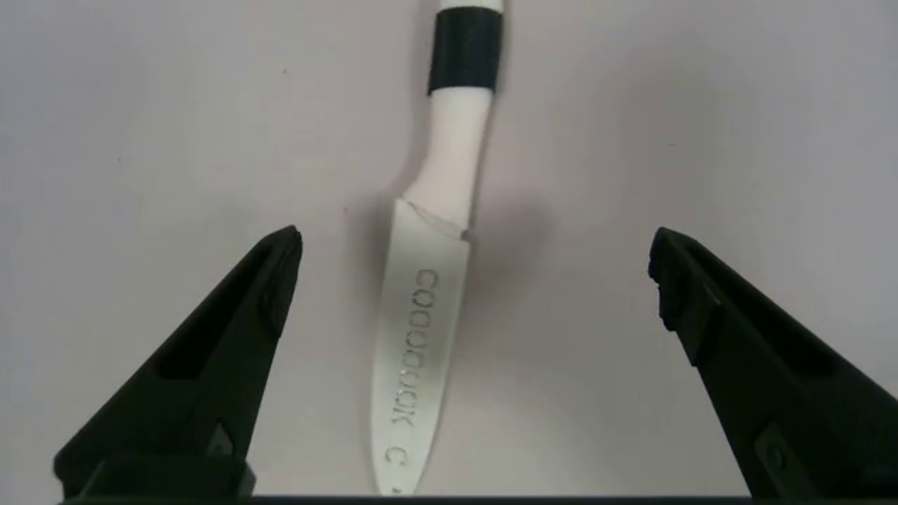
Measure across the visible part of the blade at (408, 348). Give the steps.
Real span ≈ 2.5 cm
Opposite edges: (376, 344), (449, 355)
Span in pixels = √((449 - 376)² + (355 - 344)²) = 74 px
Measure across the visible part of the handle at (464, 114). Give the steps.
Real span ≈ 1.9 cm
Opposite edges: (431, 108), (486, 118)
Span in pixels = √((486 - 431)² + (118 - 108)²) = 56 px
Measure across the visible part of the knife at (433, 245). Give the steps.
Real span ≈ 2.7 cm
Opposite edges: (390, 239), (467, 251)
Span in pixels = √((467 - 390)² + (251 - 239)²) = 78 px
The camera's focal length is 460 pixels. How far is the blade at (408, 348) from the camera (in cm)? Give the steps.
Distance from the camera = focal length · real span / span in pixels = 460 · 2.5 / 74 = 15.5 cm
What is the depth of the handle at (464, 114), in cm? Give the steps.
Distance from the camera = focal length · real span / span in pixels = 460 · 1.9 / 56 = 15.6 cm
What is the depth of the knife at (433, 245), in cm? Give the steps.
Distance from the camera = focal length · real span / span in pixels = 460 · 2.7 / 78 = 15.9 cm
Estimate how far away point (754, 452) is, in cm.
8.6
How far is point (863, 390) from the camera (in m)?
0.073
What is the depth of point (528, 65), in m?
0.161
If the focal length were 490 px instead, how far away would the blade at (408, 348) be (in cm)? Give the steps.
Distance from the camera = focal length · real span / span in pixels = 490 · 2.5 / 74 = 16.6 cm
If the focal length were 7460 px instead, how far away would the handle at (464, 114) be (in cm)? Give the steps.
Distance from the camera = focal length · real span / span in pixels = 7460 · 1.9 / 56 = 253.1 cm
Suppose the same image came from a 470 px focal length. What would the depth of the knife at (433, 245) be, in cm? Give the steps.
Distance from the camera = focal length · real span / span in pixels = 470 · 2.7 / 78 = 16.3 cm
